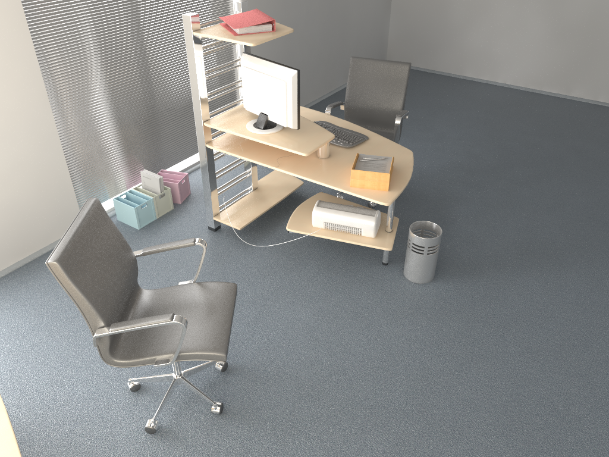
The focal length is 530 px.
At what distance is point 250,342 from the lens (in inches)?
121

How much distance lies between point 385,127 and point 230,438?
2.76m

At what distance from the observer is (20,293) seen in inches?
135

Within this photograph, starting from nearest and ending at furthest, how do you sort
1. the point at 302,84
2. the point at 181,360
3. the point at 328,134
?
the point at 181,360 → the point at 328,134 → the point at 302,84

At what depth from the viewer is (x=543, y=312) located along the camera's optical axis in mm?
3300

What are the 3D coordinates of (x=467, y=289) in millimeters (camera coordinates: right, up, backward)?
(1072, -402, -3476)

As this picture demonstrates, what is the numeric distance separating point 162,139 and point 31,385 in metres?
2.35

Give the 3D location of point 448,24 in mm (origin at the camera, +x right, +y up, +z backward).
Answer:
(1861, 2629, -6807)

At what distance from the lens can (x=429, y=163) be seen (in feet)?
16.3

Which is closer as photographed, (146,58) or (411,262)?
(411,262)

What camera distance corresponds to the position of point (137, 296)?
8.71ft

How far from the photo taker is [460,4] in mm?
6612

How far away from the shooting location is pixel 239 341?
3087 millimetres

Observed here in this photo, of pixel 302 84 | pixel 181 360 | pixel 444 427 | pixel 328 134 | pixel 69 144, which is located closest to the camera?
pixel 181 360

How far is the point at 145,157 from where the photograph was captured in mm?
4425

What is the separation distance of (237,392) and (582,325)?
2.10m

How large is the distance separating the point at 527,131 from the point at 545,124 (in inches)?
12.7

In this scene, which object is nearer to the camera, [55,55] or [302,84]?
[55,55]

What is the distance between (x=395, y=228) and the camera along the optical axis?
3.57 metres

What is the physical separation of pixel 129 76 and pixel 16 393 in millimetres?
2398

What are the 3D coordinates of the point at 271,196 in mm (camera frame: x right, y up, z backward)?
(-263, 258, -4199)

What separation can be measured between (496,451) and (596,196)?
9.34 feet

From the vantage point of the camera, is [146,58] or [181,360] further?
[146,58]
